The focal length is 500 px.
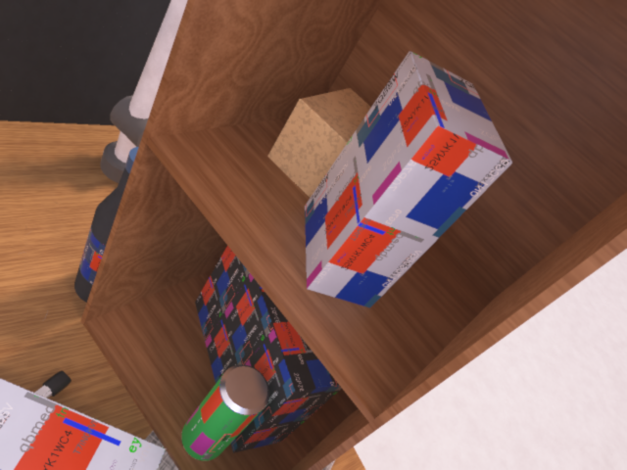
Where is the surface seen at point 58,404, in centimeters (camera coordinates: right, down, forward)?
(-24.6, 16.4, 48.5)

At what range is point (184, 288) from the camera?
707 millimetres

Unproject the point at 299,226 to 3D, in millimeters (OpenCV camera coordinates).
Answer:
(-12, -7, 441)

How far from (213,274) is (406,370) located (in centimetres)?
33.6

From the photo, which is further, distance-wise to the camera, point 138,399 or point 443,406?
point 443,406

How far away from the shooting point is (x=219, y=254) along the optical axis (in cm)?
72.5

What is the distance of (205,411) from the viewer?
51.5 cm

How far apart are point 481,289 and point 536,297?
270 mm

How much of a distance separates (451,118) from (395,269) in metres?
0.123

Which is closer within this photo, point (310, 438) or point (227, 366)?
point (227, 366)

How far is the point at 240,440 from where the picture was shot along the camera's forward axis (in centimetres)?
57.4

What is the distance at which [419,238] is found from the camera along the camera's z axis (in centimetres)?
35.7

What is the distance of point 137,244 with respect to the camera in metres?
0.547

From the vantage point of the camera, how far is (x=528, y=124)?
1.463ft

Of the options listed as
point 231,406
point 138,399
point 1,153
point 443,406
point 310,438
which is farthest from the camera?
point 443,406

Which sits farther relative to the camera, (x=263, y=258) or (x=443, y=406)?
(x=443, y=406)

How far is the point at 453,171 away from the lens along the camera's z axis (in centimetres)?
31.5

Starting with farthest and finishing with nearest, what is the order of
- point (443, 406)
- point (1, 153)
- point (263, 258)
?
point (443, 406)
point (1, 153)
point (263, 258)

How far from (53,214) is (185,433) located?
1.165 ft

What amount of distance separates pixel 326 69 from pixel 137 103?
317 millimetres

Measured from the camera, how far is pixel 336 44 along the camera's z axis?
0.505 meters

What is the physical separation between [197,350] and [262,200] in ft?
0.980

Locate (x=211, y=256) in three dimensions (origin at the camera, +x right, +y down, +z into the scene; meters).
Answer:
(-0.144, 0.030, 0.709)
